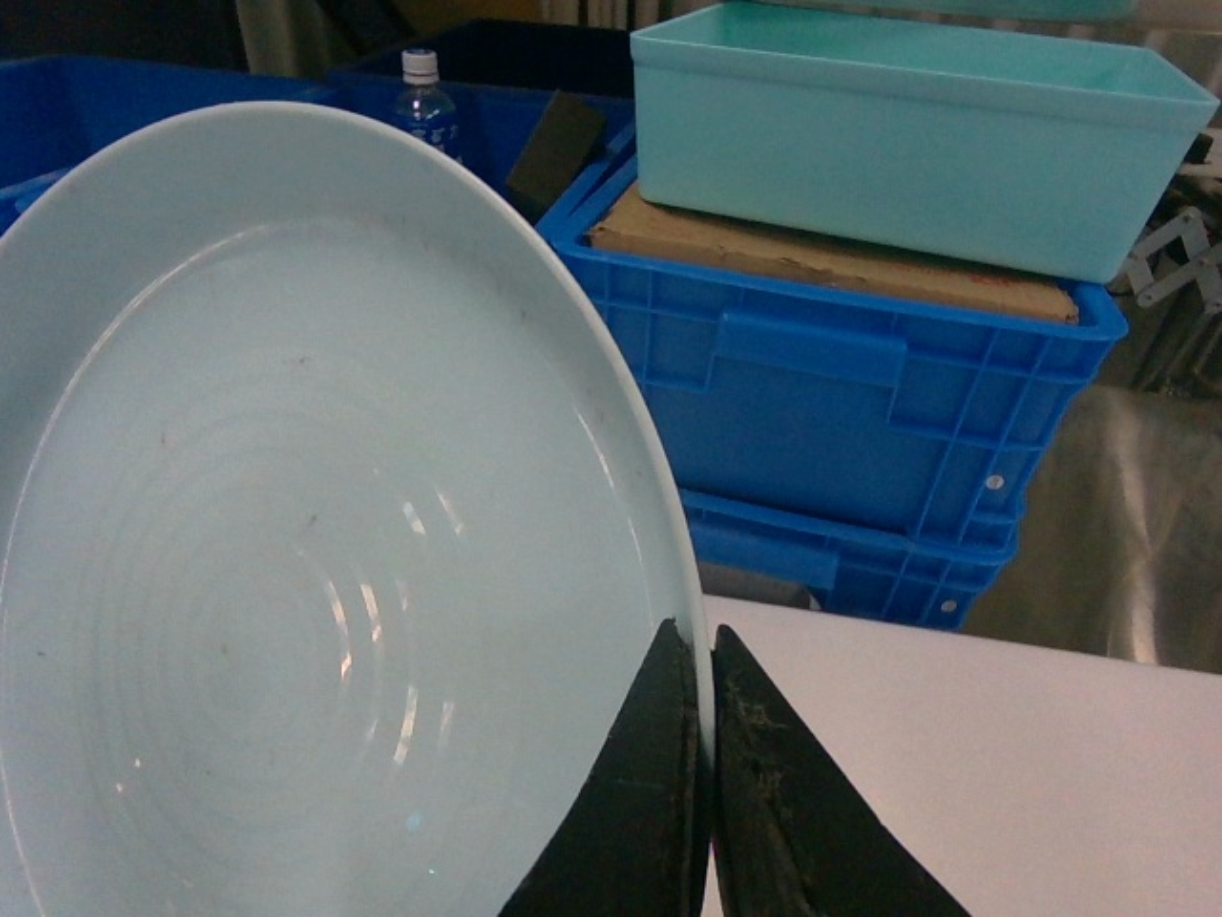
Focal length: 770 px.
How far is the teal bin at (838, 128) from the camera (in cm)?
42.9
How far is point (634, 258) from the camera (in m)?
0.438
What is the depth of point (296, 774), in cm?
12.8
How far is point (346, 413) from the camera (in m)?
0.131
